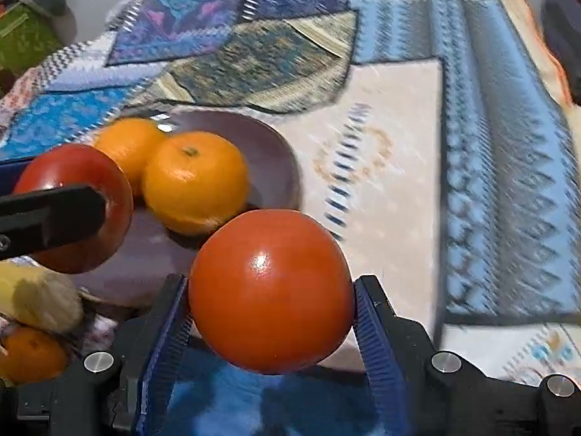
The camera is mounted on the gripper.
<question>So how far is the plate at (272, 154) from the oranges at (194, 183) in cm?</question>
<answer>8</answer>
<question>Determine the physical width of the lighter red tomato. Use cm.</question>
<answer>4</answer>
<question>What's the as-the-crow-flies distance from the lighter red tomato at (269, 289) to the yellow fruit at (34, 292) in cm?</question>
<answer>16</answer>
